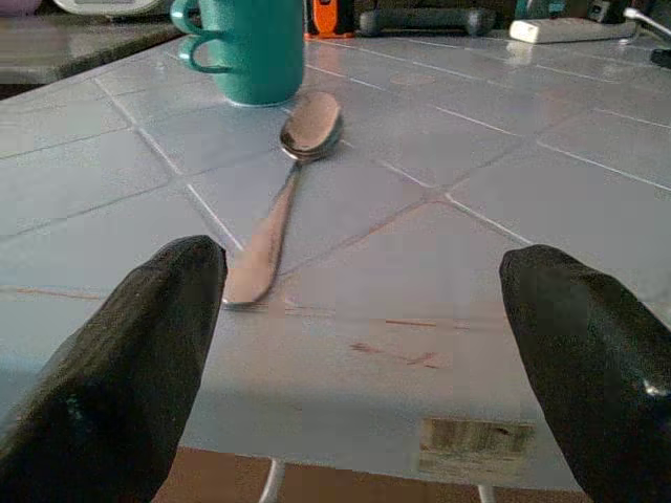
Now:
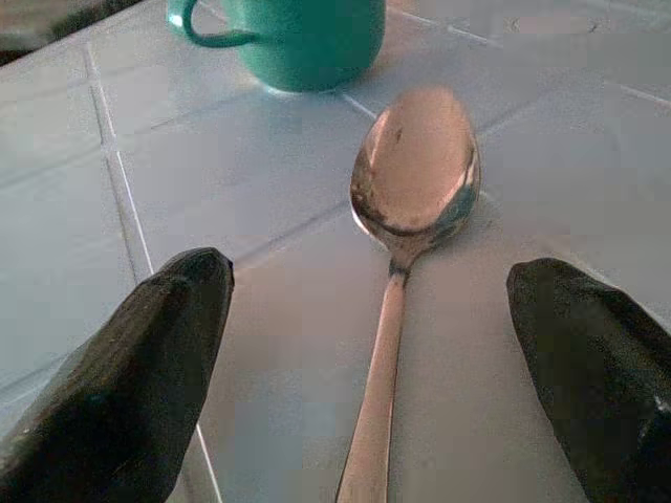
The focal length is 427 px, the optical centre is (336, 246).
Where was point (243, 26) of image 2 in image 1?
[221, 63]
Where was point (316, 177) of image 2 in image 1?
[263, 138]
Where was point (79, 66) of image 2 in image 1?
[94, 90]
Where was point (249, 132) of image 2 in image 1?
[222, 121]
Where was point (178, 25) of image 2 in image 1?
[186, 58]
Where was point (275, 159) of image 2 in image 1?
[239, 132]
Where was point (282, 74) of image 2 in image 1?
[242, 92]
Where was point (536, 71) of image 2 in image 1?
[393, 99]
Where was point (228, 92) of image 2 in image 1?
[206, 104]
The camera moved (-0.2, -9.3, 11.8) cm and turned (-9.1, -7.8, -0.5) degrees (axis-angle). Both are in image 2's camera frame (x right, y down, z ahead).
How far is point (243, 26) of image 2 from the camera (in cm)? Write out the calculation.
Same point in image 1: (221, 63)
Lens distortion: small
Corrected for the turn = (221, 63) rotated by (9.1, 7.8, 0.5) degrees = (277, -18)
Shift in y = -18 - 26 = -44 px
Pixels from centre = -18 - 246 = -264 px
Depth = (focal length · move down - pixels from centre · move ahead) / shift = (427 · (-9.3) - (-264) · 11.8) / (-44) = (-3971.1 - (-3115.2)) / (-44) = -855.9 / (-44) = 19.5 cm
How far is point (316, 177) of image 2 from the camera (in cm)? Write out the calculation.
Same point in image 1: (263, 138)
Lens distortion: small
Corrected for the turn = (263, 138) rotated by (9.1, 7.8, 0.5) degrees = (321, 64)
Shift in y = 64 - 177 = -113 px
Pixels from centre = 64 - 246 = -182 px
Depth = (focal length · move down - pixels from centre · move ahead) / shift = (427 · (-9.3) - (-182) · 11.8) / (-113) = (-3971.1 - (-2147.6)) / (-113) = -1823.5 / (-113) = 16.1 cm
